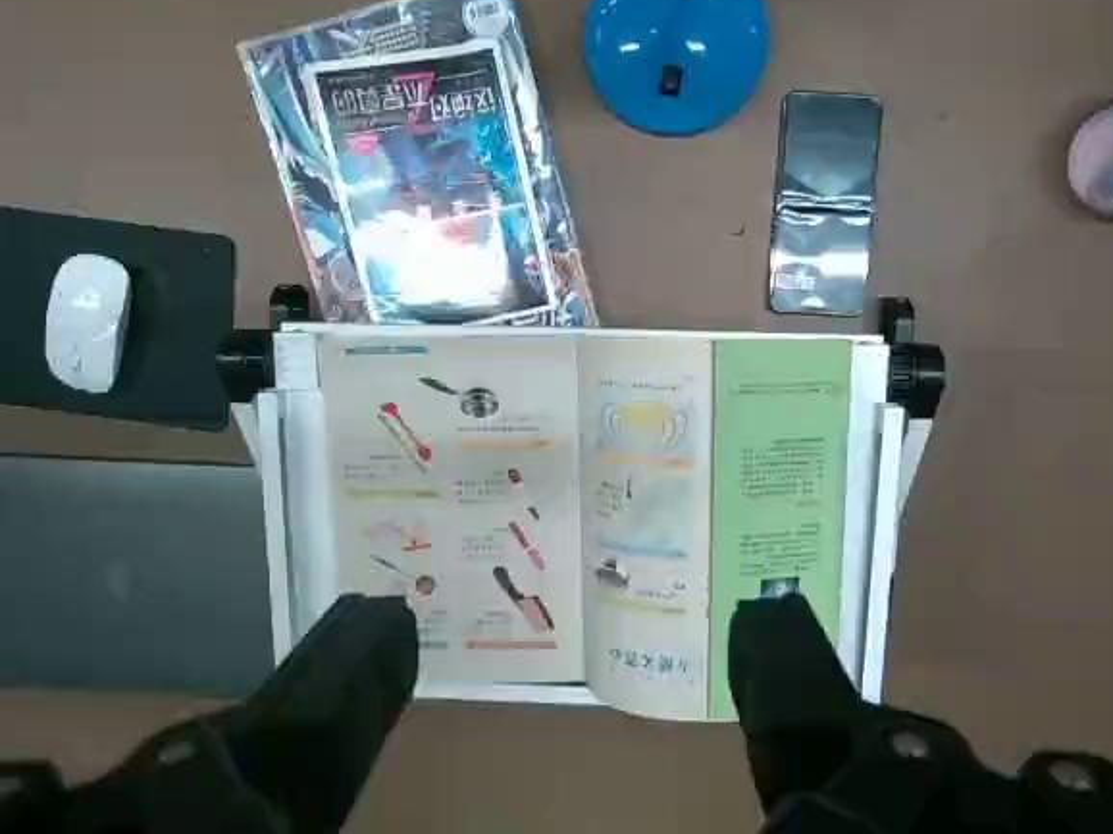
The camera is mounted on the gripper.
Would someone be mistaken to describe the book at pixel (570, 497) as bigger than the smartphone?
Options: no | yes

no

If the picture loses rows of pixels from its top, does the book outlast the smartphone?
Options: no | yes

yes

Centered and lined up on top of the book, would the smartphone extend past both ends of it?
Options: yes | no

no

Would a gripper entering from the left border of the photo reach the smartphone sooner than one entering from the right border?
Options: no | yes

no

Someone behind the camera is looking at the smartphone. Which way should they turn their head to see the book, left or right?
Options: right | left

left

